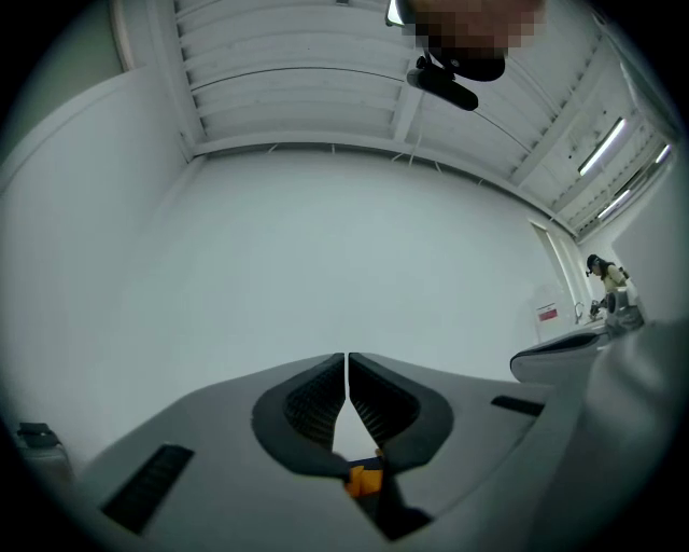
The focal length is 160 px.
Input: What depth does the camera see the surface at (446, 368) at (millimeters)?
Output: 631
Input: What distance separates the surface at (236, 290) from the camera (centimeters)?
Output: 67.1
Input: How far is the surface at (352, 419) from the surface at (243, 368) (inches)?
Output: 18.8
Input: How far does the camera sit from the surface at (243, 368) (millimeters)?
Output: 541
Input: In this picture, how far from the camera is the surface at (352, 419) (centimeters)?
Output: 51.4
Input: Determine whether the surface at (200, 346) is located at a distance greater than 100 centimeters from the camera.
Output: no
